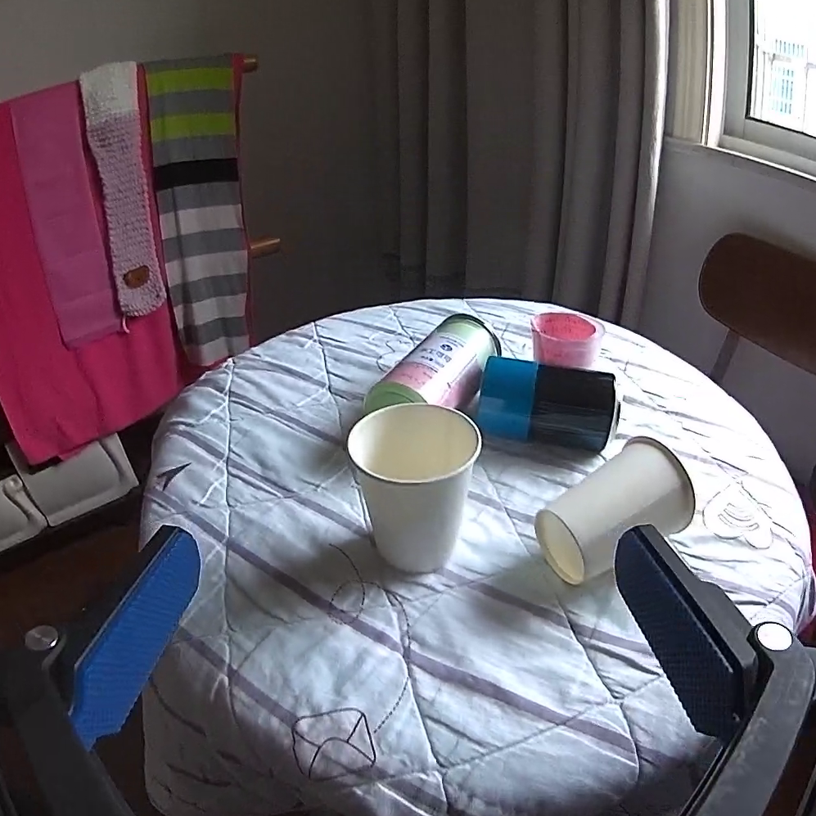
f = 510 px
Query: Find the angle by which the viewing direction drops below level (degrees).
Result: 35
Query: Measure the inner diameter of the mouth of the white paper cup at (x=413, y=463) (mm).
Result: 64
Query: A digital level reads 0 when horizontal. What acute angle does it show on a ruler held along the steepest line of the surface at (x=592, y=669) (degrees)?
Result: 0
